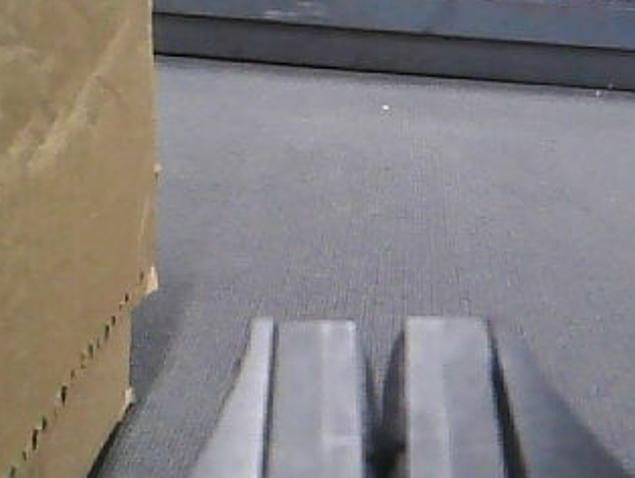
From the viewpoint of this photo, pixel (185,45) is 1011 millimetres away.
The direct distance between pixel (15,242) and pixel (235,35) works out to 762 millimetres.
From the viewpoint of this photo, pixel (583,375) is 472 millimetres away.
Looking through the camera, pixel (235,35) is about 1004 millimetres away.
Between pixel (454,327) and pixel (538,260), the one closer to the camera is pixel (454,327).
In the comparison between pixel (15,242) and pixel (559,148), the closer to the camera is pixel (15,242).
